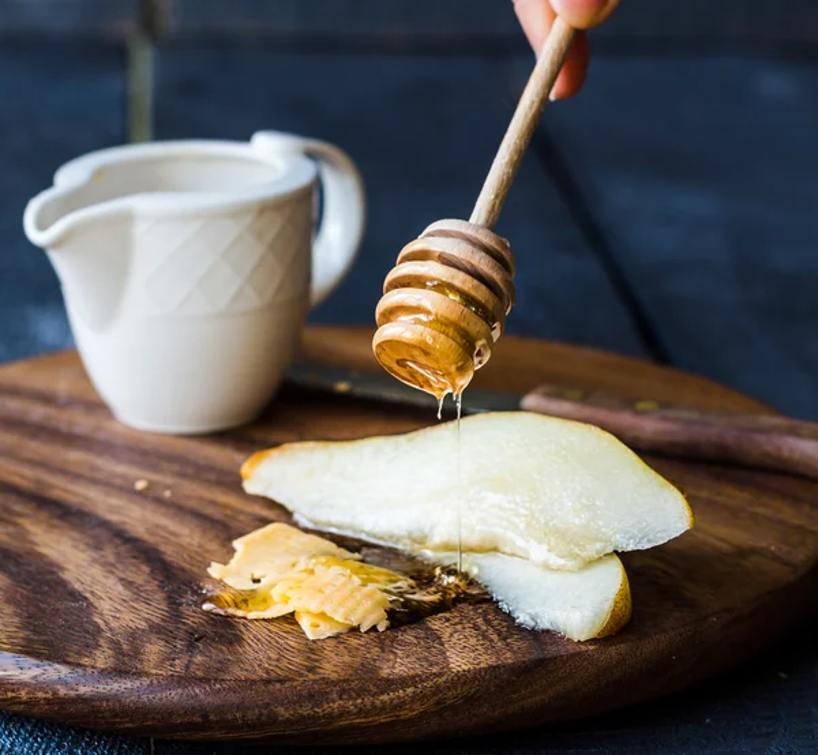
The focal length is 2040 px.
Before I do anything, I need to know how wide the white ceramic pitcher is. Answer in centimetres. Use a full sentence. The white ceramic pitcher is approximately 8.9 centimetres in width.
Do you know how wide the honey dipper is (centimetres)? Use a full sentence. To grasp the honey dipper, the gripper must open about 2.4 centimetres.
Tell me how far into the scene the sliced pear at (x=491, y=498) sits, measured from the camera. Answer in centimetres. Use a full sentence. The sliced pear at (x=491, y=498) lies at roughly 48.0 centimetres from the camera.
